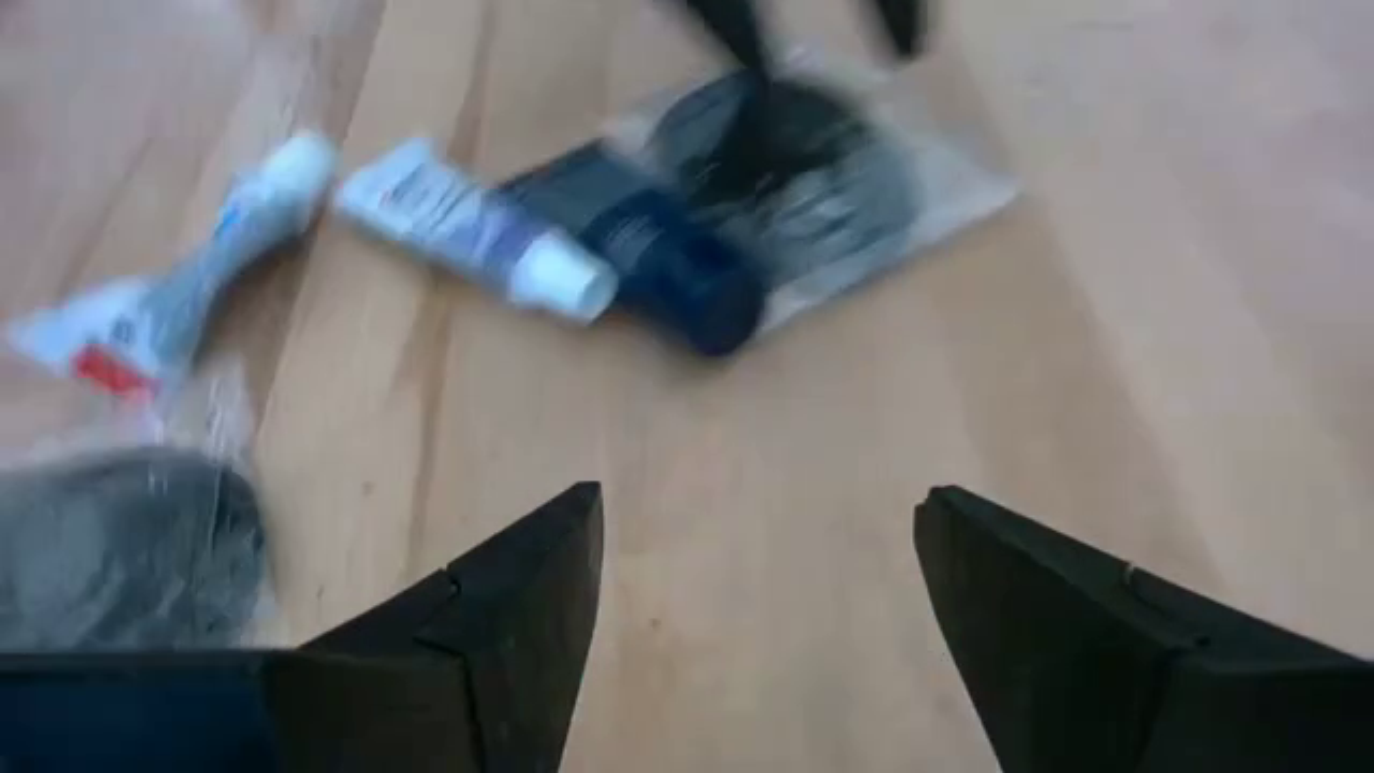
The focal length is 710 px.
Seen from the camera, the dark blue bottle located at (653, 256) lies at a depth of 7.2 inches.
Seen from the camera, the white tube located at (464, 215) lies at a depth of 7.8 inches.
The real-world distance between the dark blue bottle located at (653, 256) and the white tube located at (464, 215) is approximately 2.3 inches.
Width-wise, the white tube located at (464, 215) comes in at 1.0 inches.
